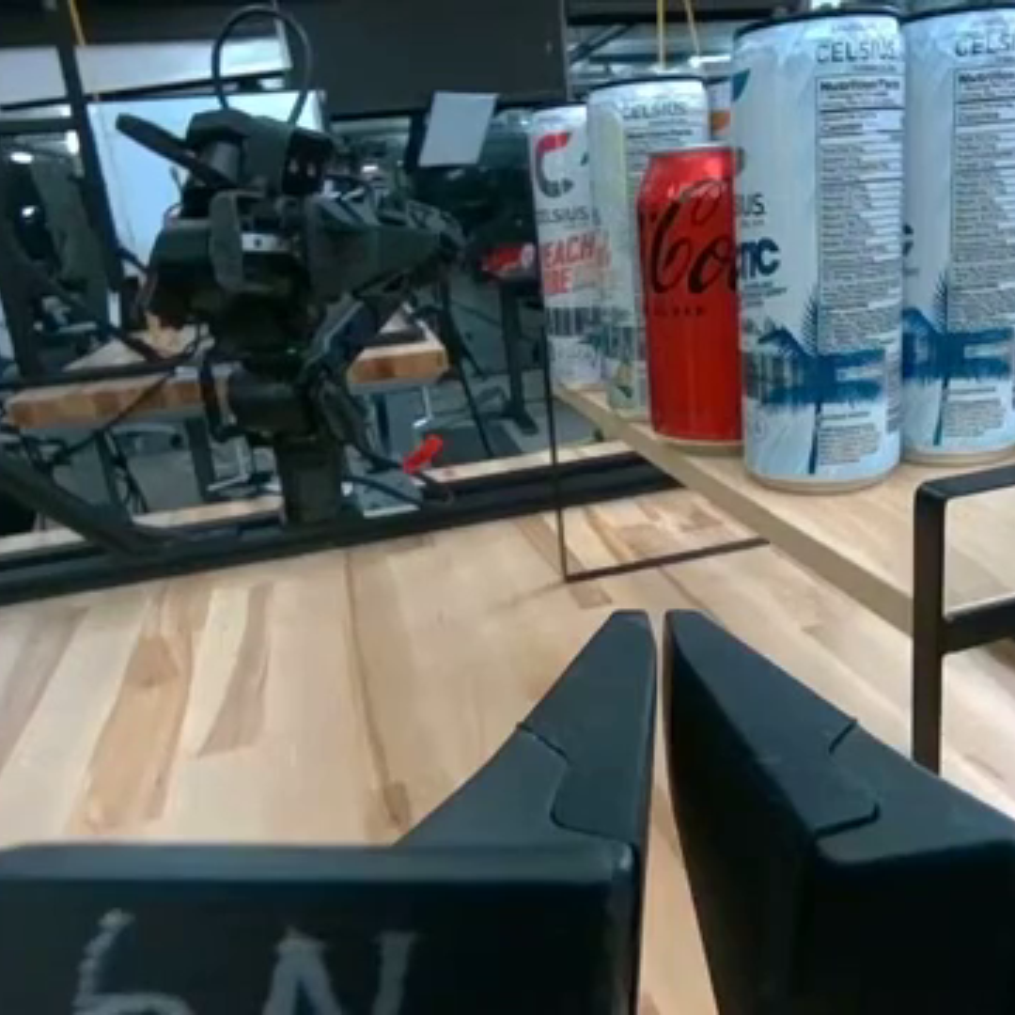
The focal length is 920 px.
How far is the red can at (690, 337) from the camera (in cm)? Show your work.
Real span ~ 11.5 cm
Edge pixels: (685, 151), (694, 444)
Span in pixels = sqrt((694 - 685)**2 + (444 - 151)**2) = 293 px
Depth = focal length * real span / span in pixels = 920 * 11.5 / 293 = 36.1 cm
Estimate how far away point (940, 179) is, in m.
0.30
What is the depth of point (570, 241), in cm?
50.2
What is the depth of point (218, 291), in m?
0.62
